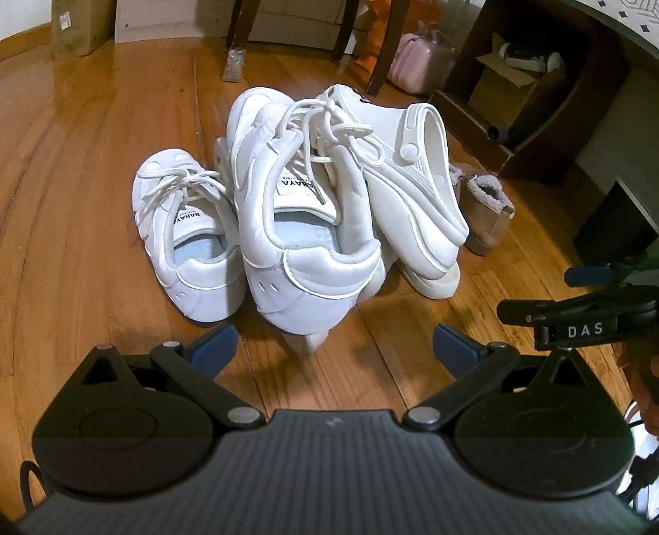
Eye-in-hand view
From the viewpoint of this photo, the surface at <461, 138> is 0.791 metres away.
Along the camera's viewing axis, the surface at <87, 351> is 0.222 metres out.
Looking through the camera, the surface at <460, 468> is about 0.043 metres away.
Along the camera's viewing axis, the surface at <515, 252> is 0.535 metres out.
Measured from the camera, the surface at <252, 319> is 0.305 metres away.
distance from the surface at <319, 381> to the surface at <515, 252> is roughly 0.469 metres
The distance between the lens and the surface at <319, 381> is 0.287 metres.
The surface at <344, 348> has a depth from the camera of 0.317 metres.
